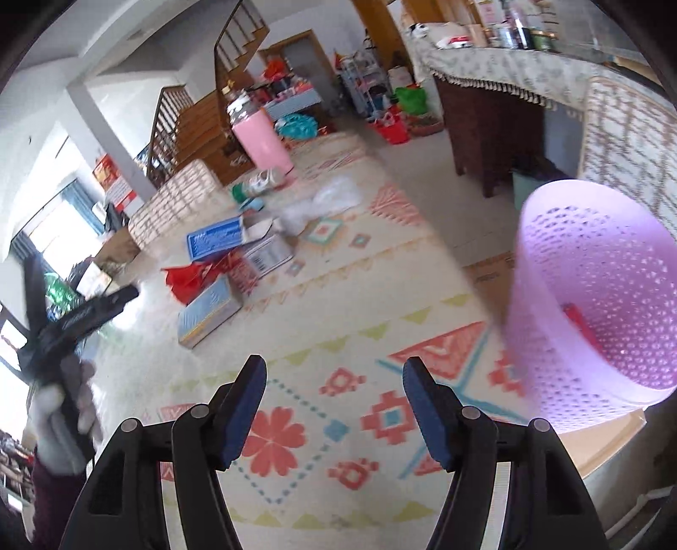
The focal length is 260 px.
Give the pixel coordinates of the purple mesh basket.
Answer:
(593, 305)

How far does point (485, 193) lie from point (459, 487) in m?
1.633

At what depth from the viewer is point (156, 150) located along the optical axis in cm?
272.5

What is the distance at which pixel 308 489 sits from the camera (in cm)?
12.5

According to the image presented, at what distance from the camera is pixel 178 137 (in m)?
3.243

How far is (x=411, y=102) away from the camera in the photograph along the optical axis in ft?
7.026

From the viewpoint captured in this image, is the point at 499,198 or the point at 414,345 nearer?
the point at 414,345

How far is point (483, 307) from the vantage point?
157 millimetres

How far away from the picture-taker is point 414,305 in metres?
0.180

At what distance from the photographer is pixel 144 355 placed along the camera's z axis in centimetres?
30.0

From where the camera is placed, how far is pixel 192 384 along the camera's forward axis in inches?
8.70

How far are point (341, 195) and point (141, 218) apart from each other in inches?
32.11

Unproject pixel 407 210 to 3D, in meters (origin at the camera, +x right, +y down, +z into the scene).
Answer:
(0.076, -0.084, 0.252)

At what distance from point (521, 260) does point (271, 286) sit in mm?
228

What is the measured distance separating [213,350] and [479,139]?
4.803 feet

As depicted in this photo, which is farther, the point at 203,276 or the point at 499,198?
the point at 499,198

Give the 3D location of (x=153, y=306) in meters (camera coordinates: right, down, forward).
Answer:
(-0.320, 0.026, 0.382)
